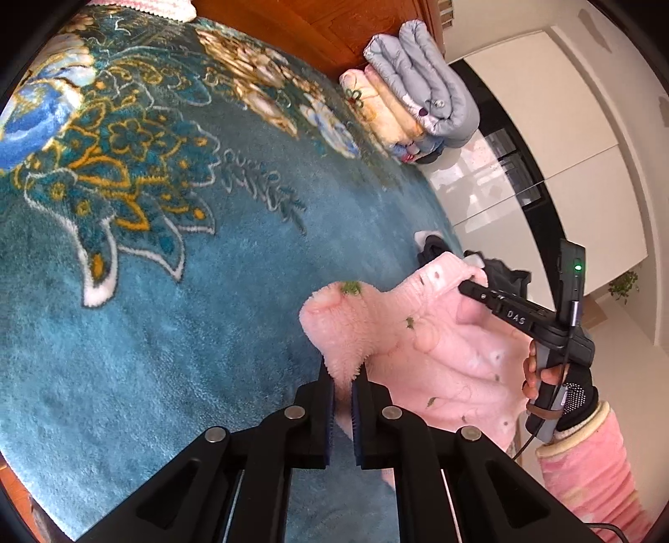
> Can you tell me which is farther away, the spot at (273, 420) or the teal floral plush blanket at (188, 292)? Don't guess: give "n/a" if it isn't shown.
teal floral plush blanket at (188, 292)
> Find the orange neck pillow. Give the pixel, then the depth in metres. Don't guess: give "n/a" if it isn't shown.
n/a
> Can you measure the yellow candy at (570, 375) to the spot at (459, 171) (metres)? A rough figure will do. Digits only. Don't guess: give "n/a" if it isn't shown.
n/a
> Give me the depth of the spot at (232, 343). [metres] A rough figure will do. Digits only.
0.12
